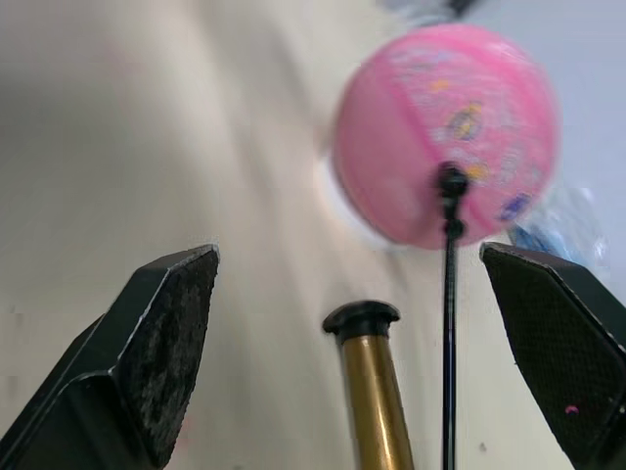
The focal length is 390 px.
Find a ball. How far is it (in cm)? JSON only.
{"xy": [450, 147], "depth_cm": 23.8}
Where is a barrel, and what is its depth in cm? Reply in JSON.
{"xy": [376, 393], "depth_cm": 22.7}
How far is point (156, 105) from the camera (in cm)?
26.0
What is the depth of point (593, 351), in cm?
6.2
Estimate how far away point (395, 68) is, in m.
0.250
